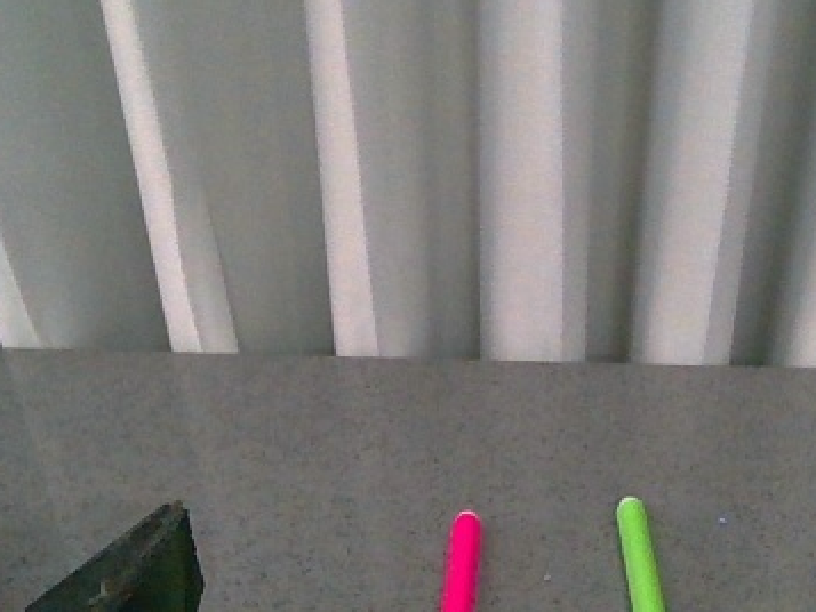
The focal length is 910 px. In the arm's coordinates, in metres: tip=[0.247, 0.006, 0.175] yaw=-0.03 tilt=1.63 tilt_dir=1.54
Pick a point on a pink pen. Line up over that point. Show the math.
Pink pen: at (462, 569)
Spot straight below the gripper: below the image
Error right in the image: about -0.023 m
Error up in the image: about 0.272 m
Image right, in the arm's axes = (cos(yaw), sin(yaw)) = (cos(-0.03), sin(-0.03)) = (1.000, -0.030)
Image up, in the arm's axes = (-sin(yaw), cos(yaw)) = (0.030, 1.000)
Move = error right * image right + error up * image up = -0.023 * (1.000, -0.030) + 0.272 * (0.030, 1.000) = (-0.015, 0.273) m
Target = tip + move = (0.247, 0.006) + (-0.015, 0.273) = (0.232, 0.279) m
Distance to move = sqrt((-0.015)^2 + 0.273^2) = 0.273 m
Lined up already (within 0.02 m)? 0.273 >= 0.02, so no
